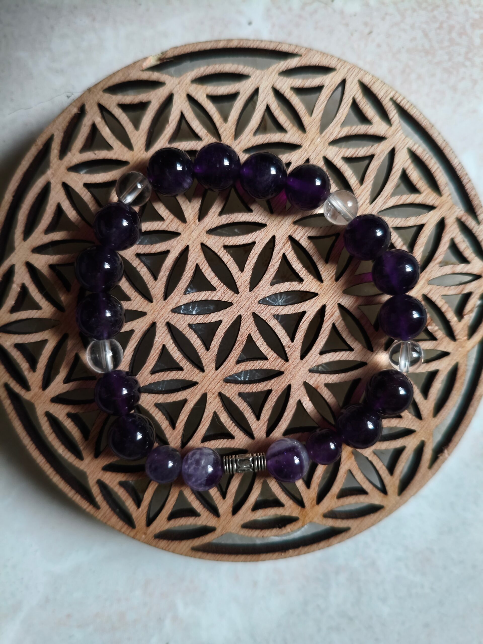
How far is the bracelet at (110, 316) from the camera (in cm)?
9.2
